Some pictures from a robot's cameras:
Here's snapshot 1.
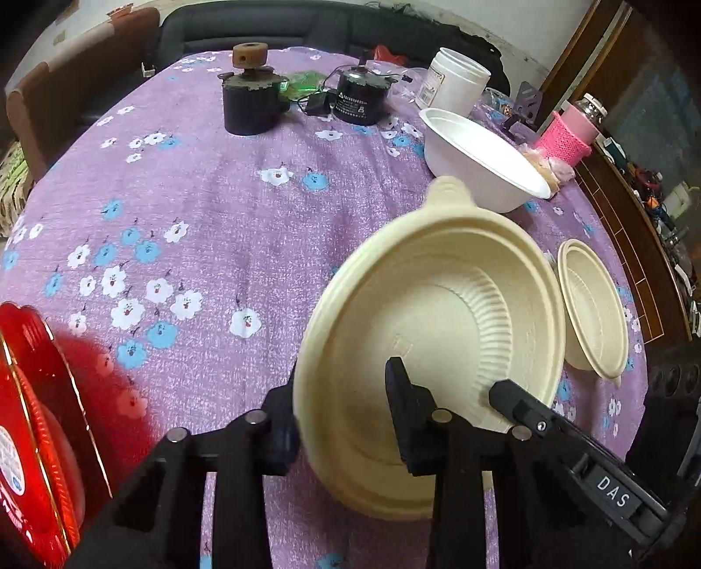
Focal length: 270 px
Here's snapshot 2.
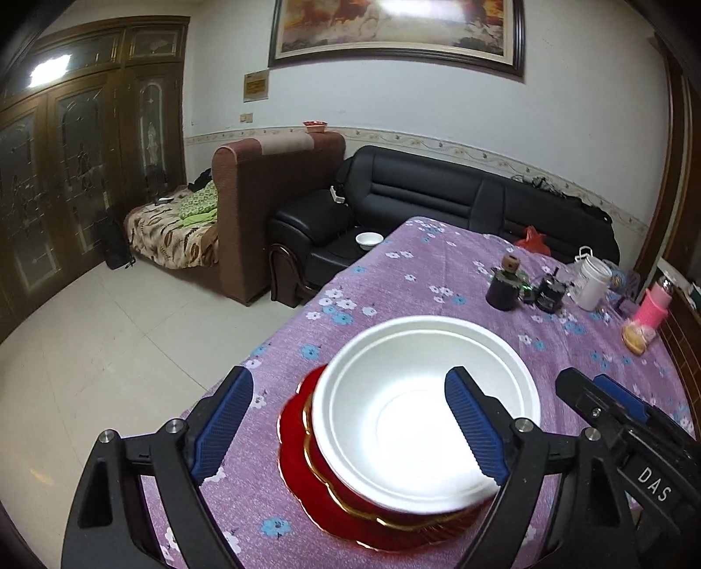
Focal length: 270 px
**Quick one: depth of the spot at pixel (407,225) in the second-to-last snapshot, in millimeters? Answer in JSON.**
{"result_mm": 85}

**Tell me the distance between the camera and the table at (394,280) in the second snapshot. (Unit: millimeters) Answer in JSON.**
{"result_mm": 468}

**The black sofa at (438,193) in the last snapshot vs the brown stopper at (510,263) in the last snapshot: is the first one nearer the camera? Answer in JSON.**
{"result": false}

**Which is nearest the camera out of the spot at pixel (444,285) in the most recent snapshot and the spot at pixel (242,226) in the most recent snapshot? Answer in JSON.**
{"result": "spot at pixel (444,285) in the most recent snapshot"}

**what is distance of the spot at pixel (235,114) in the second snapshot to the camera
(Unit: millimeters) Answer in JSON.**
{"result_mm": 1989}

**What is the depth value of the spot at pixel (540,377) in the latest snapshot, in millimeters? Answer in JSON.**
{"result_mm": 306}

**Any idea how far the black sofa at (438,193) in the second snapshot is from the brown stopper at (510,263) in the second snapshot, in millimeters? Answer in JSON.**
{"result_mm": 1177}

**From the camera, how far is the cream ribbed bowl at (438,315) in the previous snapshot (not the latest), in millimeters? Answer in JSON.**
{"result_mm": 129}

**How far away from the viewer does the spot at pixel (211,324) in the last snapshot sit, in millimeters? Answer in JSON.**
{"result_mm": 1408}

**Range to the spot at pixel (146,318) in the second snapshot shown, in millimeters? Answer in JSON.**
{"result_mm": 1391}

